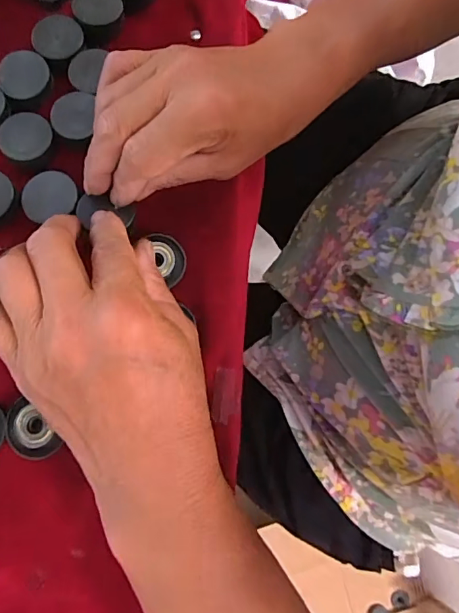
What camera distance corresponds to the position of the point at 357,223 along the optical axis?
35.8 centimetres

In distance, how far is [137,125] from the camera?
0.700ft

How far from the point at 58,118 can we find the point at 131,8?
9.9 cm

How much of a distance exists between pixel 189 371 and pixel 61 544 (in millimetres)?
119

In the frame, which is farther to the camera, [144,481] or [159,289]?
[159,289]

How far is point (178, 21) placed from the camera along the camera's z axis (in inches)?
11.34

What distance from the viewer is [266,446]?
1.287 ft

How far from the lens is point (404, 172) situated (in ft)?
1.122

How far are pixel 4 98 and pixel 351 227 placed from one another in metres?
0.264

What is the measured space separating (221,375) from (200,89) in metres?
0.152

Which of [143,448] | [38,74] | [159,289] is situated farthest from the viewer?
[38,74]

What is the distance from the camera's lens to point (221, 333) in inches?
10.70

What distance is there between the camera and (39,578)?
24.0 centimetres

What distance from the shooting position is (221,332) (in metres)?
0.272

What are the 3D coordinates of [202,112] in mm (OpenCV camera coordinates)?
(-14, -95, 206)

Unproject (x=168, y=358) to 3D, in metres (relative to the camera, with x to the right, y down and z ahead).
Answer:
(-0.028, 0.019, 0.197)

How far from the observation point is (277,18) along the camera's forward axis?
0.571 meters

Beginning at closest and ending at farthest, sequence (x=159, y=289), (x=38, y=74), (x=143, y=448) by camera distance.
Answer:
(x=143, y=448), (x=159, y=289), (x=38, y=74)

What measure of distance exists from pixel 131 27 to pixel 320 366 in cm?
28.0

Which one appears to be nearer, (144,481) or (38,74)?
(144,481)

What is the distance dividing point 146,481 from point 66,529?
0.264 feet

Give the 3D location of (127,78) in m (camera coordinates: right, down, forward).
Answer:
(-0.055, -0.121, 0.218)
